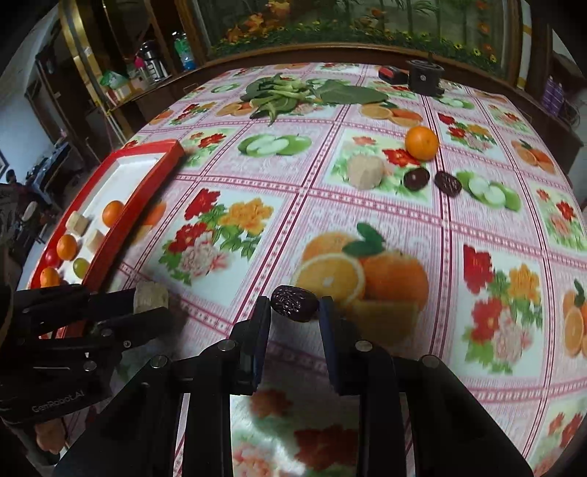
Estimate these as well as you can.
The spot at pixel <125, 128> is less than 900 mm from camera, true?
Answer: no
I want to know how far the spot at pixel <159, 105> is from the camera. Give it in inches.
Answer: I'd estimate 44.0 in.
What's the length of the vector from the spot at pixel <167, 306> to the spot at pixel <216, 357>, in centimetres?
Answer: ~7.9 cm
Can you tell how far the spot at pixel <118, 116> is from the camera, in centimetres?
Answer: Depth: 130.8 cm.
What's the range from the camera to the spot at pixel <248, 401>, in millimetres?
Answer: I'd say 106 mm.
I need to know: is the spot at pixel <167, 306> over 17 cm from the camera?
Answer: no
